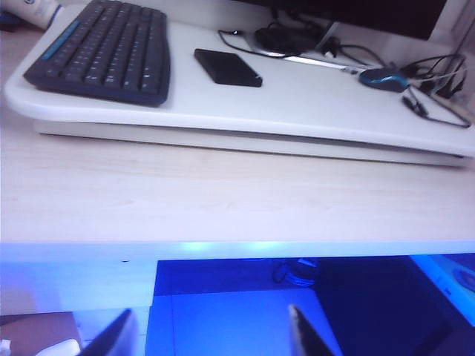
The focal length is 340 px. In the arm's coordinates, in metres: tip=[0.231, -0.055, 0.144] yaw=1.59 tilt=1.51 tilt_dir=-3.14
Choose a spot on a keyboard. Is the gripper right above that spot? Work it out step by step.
Keyboard: pixel (104, 52)
Spot straight below the gripper: below the picture
Error right in the picture ≈ -0.167 m
Error up in the picture ≈ 0.388 m
Picture right, in the arm's axes = (cos(yaw), sin(yaw)) = (cos(1.59), sin(1.59)) = (-0.019, 1.000)
Picture up, in the arm's axes = (-sin(yaw), cos(yaw)) = (-1.000, -0.019)
Move = error right * picture right + error up * picture up = -0.167 * (-0.019, 1.000) + 0.388 * (-1.000, -0.019) = (-0.385, -0.174) m
Target = tip + move = (0.231, -0.055) + (-0.385, -0.174) = (-0.154, -0.229) m
Distance to move = sqrt((-0.385)^2 + (-0.174)^2) = 0.422 m
Lined up (within 0.02 m)? 0.422 >= 0.02, so no
